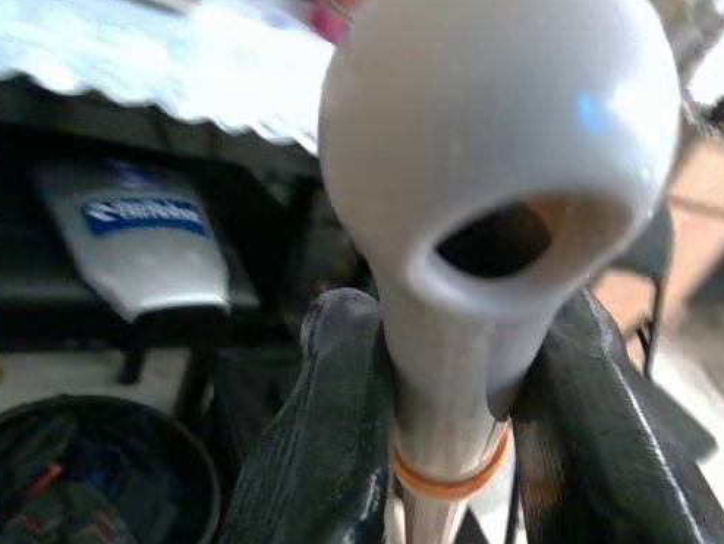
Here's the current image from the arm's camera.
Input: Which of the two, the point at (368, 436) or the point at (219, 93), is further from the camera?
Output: The point at (219, 93) is further away.
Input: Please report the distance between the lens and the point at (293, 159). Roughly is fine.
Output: 74cm, roughly.
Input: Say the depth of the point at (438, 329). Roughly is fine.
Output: Close to 7cm.
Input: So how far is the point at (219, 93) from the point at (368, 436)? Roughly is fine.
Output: Estimated: 63cm.
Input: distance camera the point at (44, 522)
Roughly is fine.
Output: It's roughly 62cm from the lens.
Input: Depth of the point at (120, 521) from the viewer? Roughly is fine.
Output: Close to 66cm.
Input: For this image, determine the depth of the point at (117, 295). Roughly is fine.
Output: About 66cm from the camera.
